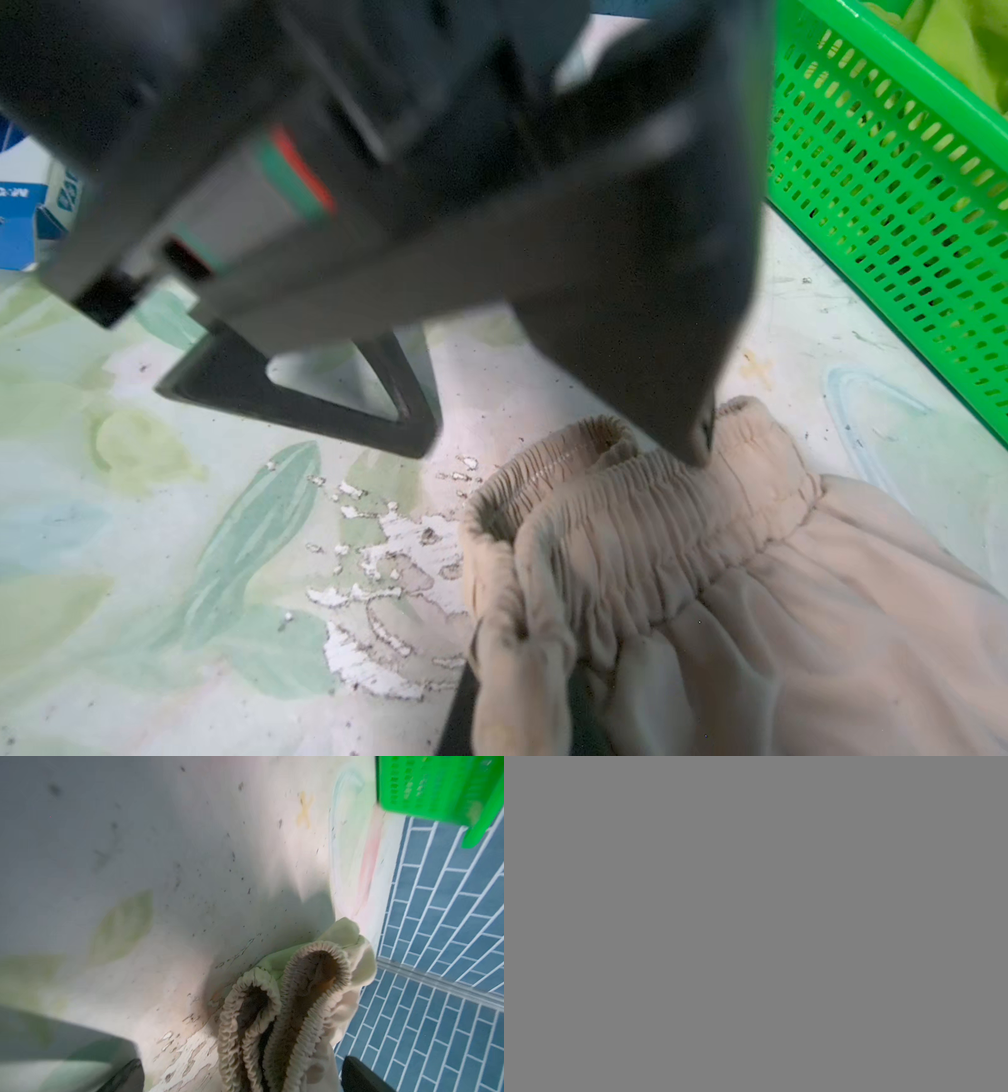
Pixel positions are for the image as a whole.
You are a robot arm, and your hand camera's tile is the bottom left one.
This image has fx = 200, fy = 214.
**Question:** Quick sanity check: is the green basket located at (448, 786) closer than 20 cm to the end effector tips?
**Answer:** No

